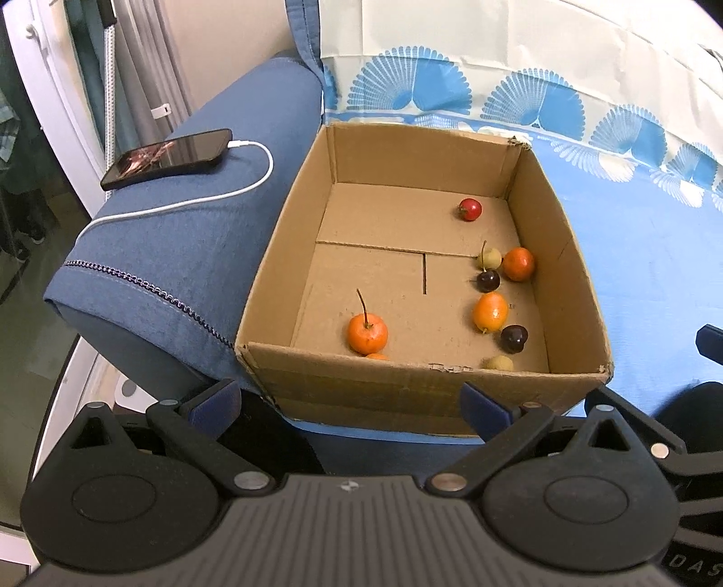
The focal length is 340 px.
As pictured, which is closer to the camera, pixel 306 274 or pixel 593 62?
pixel 306 274

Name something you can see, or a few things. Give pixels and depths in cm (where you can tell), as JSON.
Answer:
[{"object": "phone", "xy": [166, 157], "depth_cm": 30.9}, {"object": "white charging cable", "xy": [271, 165]}, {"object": "long stem", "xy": [363, 305]}, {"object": "open cardboard box", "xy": [568, 289], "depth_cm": 27.4}]

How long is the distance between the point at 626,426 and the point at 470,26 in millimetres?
756

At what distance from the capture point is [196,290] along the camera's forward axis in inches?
10.36

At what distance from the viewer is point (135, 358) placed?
0.256 metres

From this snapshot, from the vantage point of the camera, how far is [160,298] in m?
0.234

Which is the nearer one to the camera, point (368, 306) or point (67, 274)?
point (67, 274)

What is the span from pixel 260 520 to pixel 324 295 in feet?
1.061

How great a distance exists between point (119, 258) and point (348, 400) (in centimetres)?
22.7

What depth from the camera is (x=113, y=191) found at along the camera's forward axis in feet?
0.993

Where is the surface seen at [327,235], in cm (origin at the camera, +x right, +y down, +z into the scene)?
(-3.3, -8.5, 42.1)

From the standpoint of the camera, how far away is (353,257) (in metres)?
0.400

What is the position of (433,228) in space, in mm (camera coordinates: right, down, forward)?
(105, -96, 425)

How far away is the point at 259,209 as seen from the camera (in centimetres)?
34.9

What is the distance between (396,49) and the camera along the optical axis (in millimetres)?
551

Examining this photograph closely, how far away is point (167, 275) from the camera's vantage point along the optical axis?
0.808 ft

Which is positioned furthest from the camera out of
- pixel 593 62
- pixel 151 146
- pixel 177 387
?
pixel 593 62

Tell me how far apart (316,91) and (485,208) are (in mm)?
406
